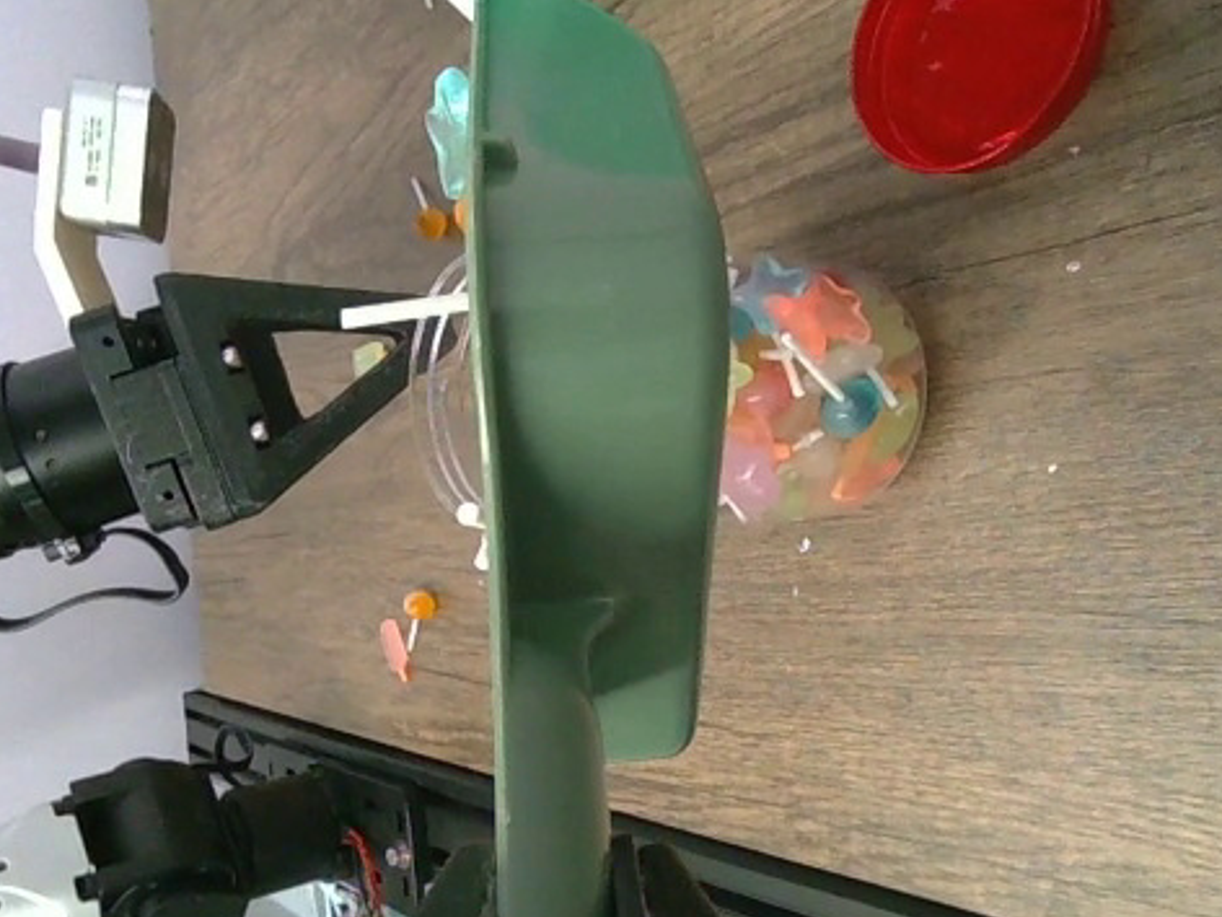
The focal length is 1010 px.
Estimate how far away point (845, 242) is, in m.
0.30
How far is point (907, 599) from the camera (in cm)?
28.9
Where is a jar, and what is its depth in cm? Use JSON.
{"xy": [824, 413], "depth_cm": 25.1}
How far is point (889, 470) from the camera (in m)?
0.27
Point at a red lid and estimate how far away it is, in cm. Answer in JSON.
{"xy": [985, 19], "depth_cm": 25.5}
